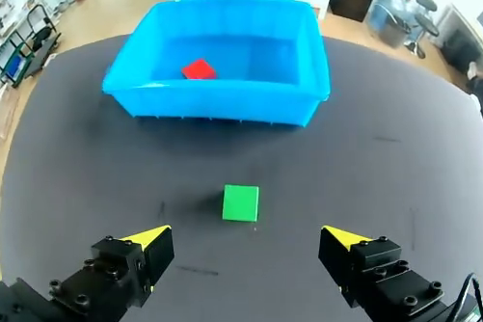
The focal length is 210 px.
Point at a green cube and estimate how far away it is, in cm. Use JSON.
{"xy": [240, 202], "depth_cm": 17.2}
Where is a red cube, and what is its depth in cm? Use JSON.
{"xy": [198, 68], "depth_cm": 21.3}
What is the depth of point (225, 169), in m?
0.211
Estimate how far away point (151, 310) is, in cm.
15.8
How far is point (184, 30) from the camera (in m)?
0.254
